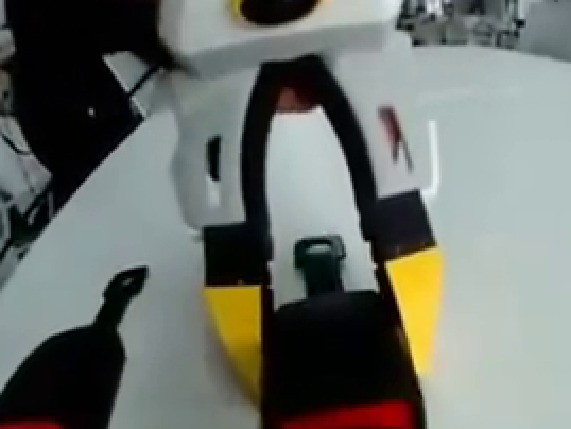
| pixel [236, 427] depth from viewpoint | 158 millimetres |
| estimated depth of pixel [404, 64] | 157 millimetres |
| pixel [489, 217] camera range | 275 millimetres |
| depth at pixel [189, 306] | 241 millimetres |
| farther from viewpoint pixel [548, 7] vs pixel [395, 370] | Pixel [548, 7] |
| pixel [540, 421] depth value | 130 millimetres |
| distance pixel [540, 421] to pixel [548, 7] | 1759 millimetres |
| pixel [236, 427] to pixel [189, 306] dist | 95 millimetres |
